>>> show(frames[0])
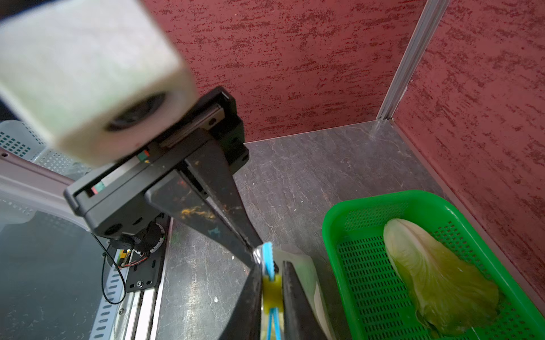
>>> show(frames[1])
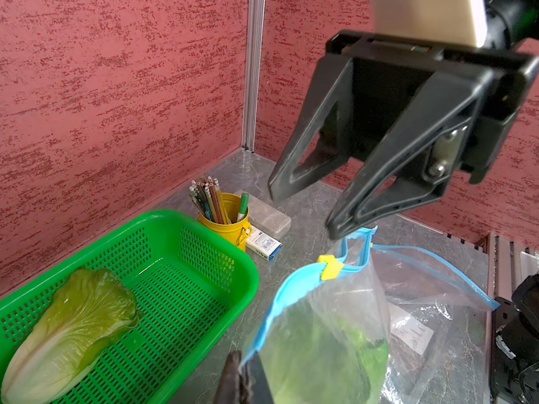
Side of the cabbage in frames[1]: left.
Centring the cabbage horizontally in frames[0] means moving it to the left.
